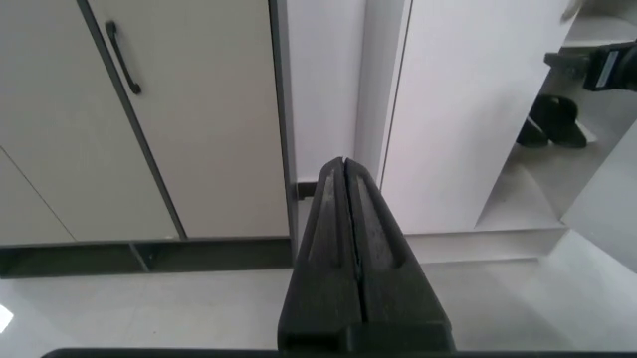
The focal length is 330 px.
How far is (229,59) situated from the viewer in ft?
1.611

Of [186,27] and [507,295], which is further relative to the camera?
[507,295]

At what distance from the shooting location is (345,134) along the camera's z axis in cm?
90.1

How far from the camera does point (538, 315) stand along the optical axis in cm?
76.3

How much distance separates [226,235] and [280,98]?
0.366m

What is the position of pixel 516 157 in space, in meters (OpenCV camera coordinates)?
(0.577, -0.078, 0.940)

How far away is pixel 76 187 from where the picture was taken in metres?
0.636

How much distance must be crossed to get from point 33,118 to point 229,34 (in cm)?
37.3

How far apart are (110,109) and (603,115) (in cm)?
95.5

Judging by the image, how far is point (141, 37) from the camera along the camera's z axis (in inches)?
18.35

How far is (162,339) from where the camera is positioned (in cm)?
72.7

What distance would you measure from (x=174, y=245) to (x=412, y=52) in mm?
752

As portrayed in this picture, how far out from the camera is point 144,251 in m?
0.804

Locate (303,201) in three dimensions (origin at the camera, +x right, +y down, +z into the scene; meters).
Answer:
(-0.048, 0.055, 1.043)

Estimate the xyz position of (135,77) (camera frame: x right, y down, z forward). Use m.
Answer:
(-0.284, -0.167, 0.502)

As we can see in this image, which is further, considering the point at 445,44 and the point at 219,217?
the point at 219,217

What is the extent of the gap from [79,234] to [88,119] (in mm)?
321

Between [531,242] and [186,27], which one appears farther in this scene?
[531,242]

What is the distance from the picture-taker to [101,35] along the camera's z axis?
0.464m

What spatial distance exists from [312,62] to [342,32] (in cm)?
9.7

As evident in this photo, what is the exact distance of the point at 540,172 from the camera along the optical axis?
0.858m
